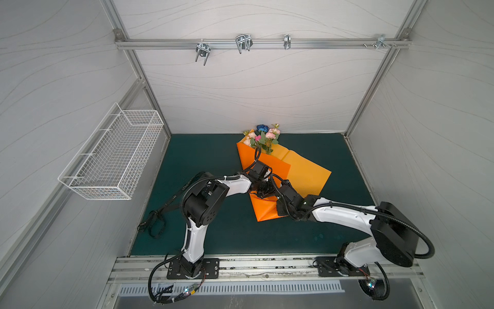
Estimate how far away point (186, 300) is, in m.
0.681
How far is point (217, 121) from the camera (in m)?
1.194
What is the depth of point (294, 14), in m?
0.758
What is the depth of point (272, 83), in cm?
99.0
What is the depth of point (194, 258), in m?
0.627
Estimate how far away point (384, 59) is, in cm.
89.9
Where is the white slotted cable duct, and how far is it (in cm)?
(217, 287), 71.3 cm
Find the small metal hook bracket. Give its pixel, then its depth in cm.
(287, 44), 79.8 cm
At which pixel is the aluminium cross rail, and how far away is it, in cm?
(126, 43), 80.2 cm
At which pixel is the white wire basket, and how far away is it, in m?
(111, 164), 0.696 m
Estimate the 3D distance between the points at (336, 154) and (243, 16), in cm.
88.0
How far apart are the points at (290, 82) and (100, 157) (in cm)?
88.8
